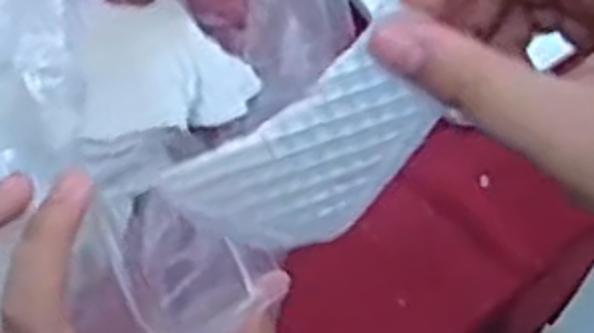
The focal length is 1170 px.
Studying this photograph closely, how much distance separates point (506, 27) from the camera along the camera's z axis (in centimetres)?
32.3

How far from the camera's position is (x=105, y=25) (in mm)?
565

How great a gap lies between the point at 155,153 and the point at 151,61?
49mm

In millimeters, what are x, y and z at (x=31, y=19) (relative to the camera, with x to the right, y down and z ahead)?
(-99, -55, 443)

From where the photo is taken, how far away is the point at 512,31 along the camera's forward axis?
1.061ft

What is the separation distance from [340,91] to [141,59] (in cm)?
28.1

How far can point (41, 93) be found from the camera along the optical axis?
17.27 inches

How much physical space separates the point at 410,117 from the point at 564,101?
4.7cm

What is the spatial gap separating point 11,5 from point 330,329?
21.1 centimetres

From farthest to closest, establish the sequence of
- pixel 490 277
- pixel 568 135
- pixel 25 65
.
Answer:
pixel 490 277 > pixel 25 65 > pixel 568 135

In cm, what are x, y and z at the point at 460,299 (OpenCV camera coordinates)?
(7.7, 6.3, 54.7)

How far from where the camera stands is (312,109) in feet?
0.99

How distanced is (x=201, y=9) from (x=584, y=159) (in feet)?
1.14

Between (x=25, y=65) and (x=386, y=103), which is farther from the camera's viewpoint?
(x=25, y=65)

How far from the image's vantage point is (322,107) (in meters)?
0.30

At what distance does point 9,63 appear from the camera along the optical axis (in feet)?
1.43

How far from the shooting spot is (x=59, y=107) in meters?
0.45

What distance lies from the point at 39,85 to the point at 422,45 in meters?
0.20

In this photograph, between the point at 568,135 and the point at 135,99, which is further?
the point at 135,99

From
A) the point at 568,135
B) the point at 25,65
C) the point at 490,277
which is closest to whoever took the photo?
the point at 568,135

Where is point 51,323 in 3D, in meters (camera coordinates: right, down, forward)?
(-0.062, 0.039, 0.294)

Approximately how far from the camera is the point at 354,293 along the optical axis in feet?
1.80

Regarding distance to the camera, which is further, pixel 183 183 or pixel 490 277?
pixel 490 277
